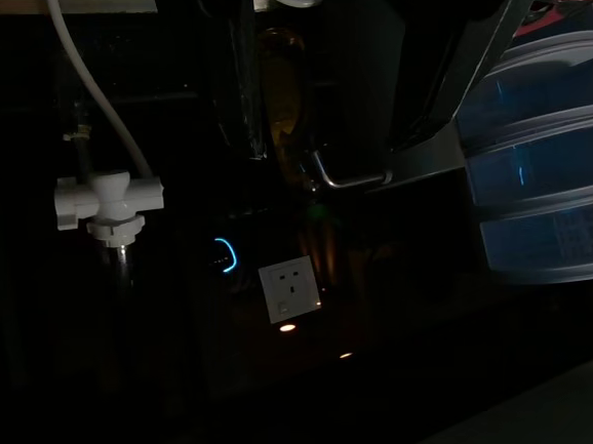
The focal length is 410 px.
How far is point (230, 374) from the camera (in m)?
0.55
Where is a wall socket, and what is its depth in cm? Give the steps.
Pixel: (288, 280)
Edges: (283, 262), (296, 315)
Size in pixels = √((296 - 283)² + (315 - 262)²) = 55 px
Physical size ≈ 7.9 cm
Distance from the camera = focal length × physical size / size in pixels = 410 × 7.9 / 55 = 58.9 cm
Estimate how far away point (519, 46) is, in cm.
52.7
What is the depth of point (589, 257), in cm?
52.3
